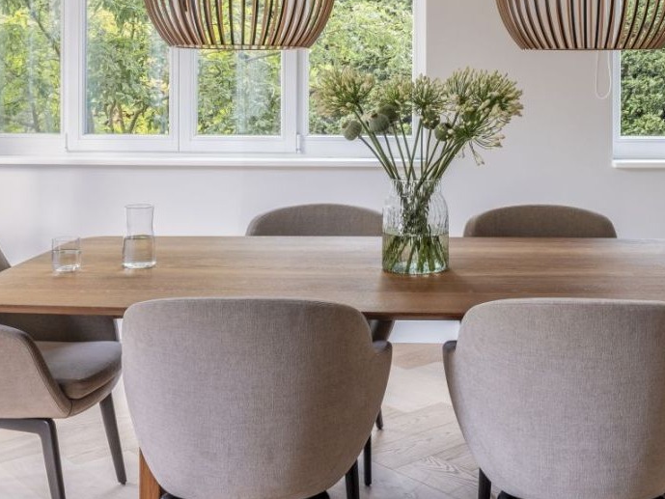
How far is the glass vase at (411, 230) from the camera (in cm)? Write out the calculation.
Endpoints: (414, 186), (414, 277)
Physical span ≈ 24.0 cm
Apparent span = 277 − 186 = 91 px
Focal length ≈ 960 px
Depth = focal length × physical span ÷ apparent span = 960 × 24.0 ÷ 91 = 253.2 cm
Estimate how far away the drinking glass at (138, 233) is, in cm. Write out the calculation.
Endpoints: (138, 204), (138, 269)
Physical span ≈ 17.7 cm
Apparent span = 269 − 204 = 65 px
Depth = focal length × physical span ÷ apparent span = 960 × 17.7 ÷ 65 = 261.4 cm
